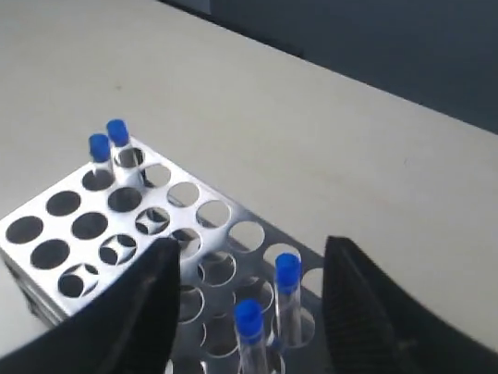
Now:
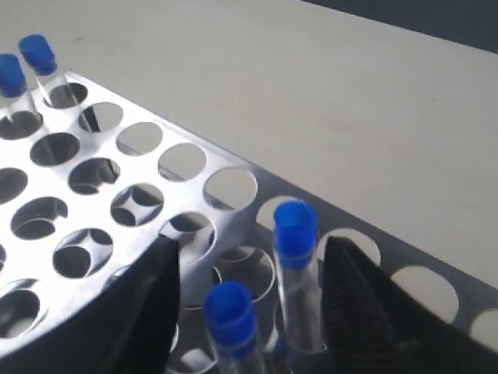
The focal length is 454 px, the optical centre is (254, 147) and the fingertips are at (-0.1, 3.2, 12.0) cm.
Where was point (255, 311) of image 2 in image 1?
[263, 317]
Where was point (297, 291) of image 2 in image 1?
[287, 308]
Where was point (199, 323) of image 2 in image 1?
[221, 326]
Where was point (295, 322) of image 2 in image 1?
[284, 328]
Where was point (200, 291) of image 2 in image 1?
[225, 304]
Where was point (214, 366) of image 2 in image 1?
[233, 352]
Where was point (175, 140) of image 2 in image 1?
[208, 198]
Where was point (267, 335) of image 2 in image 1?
[267, 335]
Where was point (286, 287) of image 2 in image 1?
[280, 305]
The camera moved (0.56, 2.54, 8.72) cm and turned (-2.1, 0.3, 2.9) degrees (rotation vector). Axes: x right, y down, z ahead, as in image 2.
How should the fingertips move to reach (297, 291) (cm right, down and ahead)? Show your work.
Same point in image 1: (287, 308)
Lens distortion: small
With the camera's turn undone = (287, 308) rotated by (2.1, -0.3, -2.9) degrees = (292, 288)
Parallax in x = 292 - 297 = -5 px, too small to triangulate
Depth ≈ 13.6 cm
Right of the camera = (x - centre x) × depth / focal length = (297 - 254) × 13.6 / 454 = 1.3 cm
Down from the camera = (y - centre y) × depth / focal length = (291 - 147) × 13.6 / 454 = 4.3 cm
Offset = (right, down, depth) - fingertips = (1.3, 4.3, 13.6) - (-0.1, 3.2, 12.0) = (1.4, 1.1, 1.6) cm
Between the fingers? maybe
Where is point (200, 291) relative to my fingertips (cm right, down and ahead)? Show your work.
Same point in image 1: (225, 304)
Lens distortion: small
With the camera's turn undone = (225, 304) rotated by (2.1, -0.3, -2.9) degrees = (230, 287)
Parallax in x = 230 - 200 = 30 px
Pixels from centre = 230 - 254 = -24 px
Depth = (focal length × move right - pixels from centre × move ahead) / parallax = (454 × 0.56 - (-24) × 8.72) / 30 = (254.24 - (-209.28)) / 30 = 463.52 / 30 = 15.5 cm
Right of the camera = (x - centre x) × depth / focal length = (200 - 254) × 15.5 / 454 = -1.8 cm
Down from the camera = (y - centre y) × depth / focal length = (291 - 147) × 15.5 / 454 = 4.9 cm
Offset = (right, down, depth) - fingertips = (-1.8, 4.9, 15.5) - (-0.1, 3.2, 12.0) = (-1.7, 1.7, 3.5) cm
Between the fingers? no
